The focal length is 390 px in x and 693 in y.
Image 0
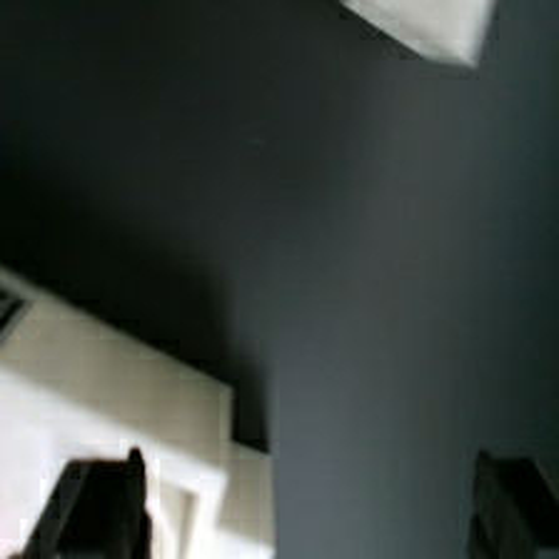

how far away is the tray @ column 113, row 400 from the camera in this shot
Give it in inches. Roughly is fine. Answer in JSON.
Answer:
{"estimate_in": 5}
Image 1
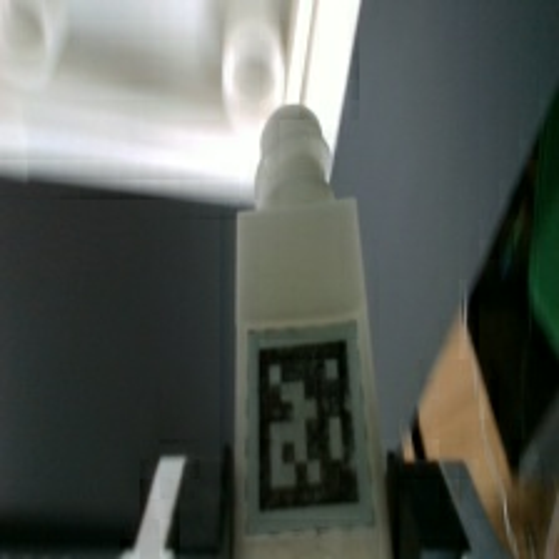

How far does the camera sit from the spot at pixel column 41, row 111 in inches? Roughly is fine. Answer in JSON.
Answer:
{"estimate_in": 9}
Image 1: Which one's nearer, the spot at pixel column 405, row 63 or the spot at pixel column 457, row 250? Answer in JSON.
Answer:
{"estimate": "spot at pixel column 405, row 63"}
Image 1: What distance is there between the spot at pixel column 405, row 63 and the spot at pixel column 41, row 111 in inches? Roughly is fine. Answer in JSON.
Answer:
{"estimate_in": 8}
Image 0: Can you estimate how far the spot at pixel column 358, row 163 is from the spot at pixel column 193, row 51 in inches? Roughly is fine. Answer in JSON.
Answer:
{"estimate_in": 2}
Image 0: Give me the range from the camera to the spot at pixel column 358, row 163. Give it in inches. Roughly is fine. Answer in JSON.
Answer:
{"estimate_in": 5}
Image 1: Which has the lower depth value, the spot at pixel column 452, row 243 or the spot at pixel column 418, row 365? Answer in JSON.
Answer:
{"estimate": "spot at pixel column 452, row 243"}
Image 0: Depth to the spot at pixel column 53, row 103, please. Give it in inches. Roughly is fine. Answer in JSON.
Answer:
{"estimate_in": 5}
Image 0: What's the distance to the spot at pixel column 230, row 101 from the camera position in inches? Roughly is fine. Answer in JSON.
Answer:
{"estimate_in": 5}
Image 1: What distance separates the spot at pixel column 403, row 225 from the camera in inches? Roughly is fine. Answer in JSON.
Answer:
{"estimate_in": 11}
